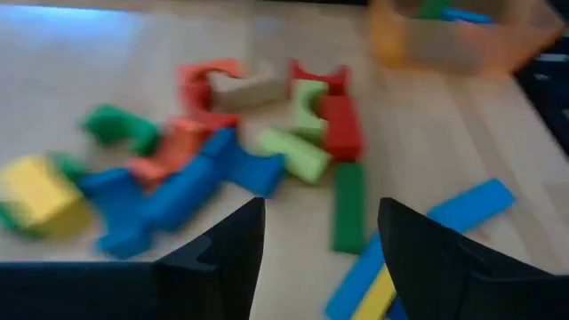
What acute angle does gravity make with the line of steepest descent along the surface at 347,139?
89 degrees
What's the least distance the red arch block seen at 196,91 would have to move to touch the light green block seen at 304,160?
2.3 cm
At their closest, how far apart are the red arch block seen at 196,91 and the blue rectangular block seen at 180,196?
2.8 cm
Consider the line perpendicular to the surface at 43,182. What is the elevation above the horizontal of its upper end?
90 degrees
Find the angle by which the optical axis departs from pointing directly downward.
33 degrees
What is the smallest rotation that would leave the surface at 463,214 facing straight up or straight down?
3 degrees
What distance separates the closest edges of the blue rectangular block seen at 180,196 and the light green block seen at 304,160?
3.8 cm
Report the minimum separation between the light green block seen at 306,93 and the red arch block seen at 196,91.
4.7 cm
